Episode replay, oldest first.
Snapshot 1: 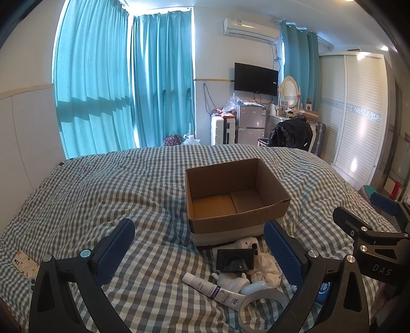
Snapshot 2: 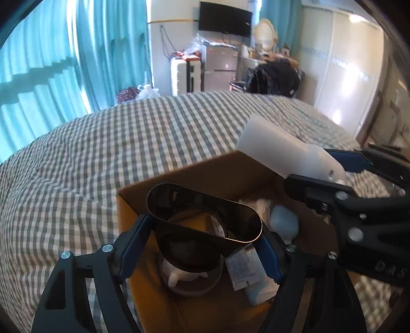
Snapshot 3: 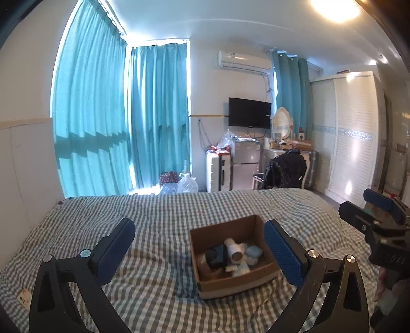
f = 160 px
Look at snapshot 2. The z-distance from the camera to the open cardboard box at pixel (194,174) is 0.15 m.
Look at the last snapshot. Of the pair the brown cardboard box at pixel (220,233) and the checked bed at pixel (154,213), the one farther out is the checked bed.
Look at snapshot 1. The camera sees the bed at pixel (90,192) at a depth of 0.41 m.
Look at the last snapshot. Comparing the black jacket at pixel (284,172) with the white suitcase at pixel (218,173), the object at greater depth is the white suitcase.
